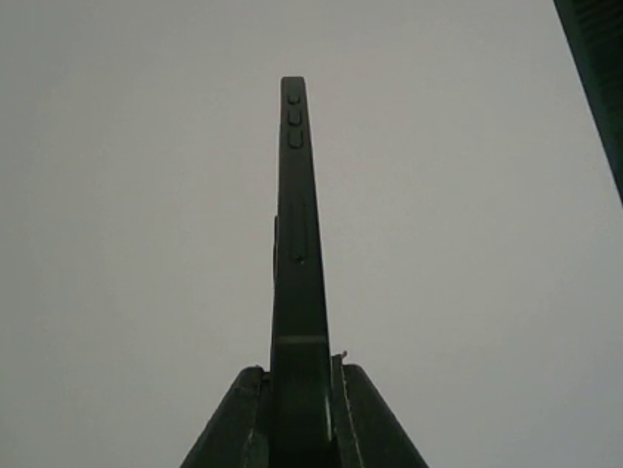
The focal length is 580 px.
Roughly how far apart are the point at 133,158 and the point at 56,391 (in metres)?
0.206

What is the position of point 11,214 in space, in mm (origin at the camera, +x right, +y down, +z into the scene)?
(-250, -16, 472)

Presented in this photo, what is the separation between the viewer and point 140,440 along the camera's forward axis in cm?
50.1

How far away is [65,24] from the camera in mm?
486

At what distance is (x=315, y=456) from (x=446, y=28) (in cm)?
57.9

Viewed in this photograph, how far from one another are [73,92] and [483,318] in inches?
17.21

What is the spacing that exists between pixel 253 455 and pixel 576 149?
63.0cm

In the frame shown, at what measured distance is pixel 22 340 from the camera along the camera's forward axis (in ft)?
1.556

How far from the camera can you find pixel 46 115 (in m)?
0.481

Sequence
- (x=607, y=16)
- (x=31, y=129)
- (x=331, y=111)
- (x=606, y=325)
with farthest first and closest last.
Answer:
(x=607, y=16) → (x=606, y=325) → (x=331, y=111) → (x=31, y=129)

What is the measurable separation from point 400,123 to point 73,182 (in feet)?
1.009

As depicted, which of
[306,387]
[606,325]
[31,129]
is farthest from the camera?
[606,325]

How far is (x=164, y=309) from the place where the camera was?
19.95 inches

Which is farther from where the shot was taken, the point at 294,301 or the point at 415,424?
the point at 415,424

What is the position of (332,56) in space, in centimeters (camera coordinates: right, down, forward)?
(2.1, -17.0, 54.6)

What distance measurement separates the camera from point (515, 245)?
59.2 centimetres

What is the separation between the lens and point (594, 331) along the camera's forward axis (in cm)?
61.5

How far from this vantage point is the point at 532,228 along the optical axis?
59.8 centimetres

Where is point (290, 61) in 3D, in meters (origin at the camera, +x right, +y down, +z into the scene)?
(-0.020, -0.163, 0.535)

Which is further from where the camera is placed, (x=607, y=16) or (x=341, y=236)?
(x=607, y=16)

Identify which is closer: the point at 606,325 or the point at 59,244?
the point at 59,244

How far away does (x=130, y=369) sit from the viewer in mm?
499

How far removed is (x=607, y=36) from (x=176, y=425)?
84.87 inches
